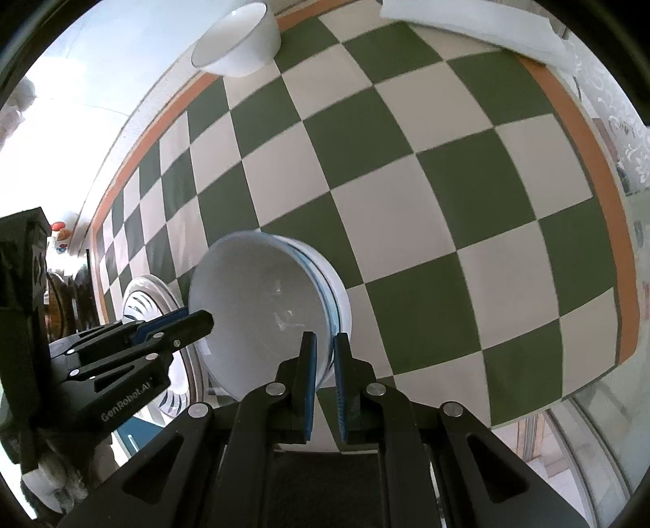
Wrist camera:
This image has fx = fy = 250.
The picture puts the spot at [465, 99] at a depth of 14.1 centimeters.
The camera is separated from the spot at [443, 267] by 16.5 centimeters.
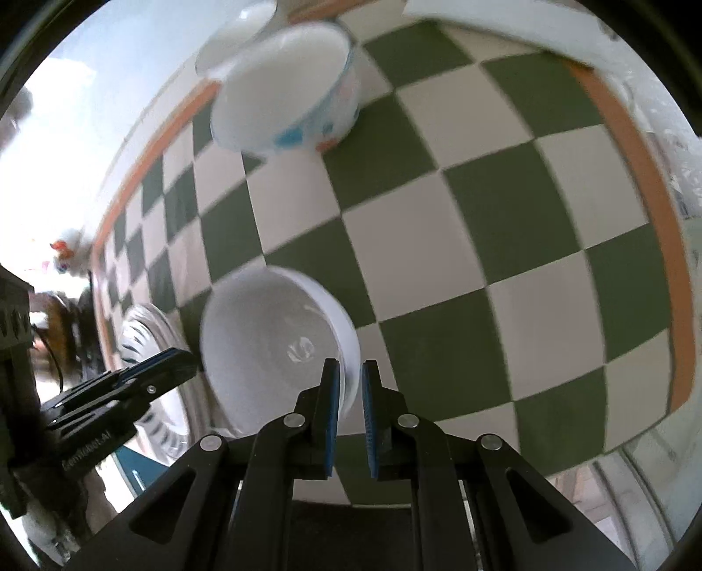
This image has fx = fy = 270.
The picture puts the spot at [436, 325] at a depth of 16.2 centimeters.
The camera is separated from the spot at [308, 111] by 11.7 centimeters.
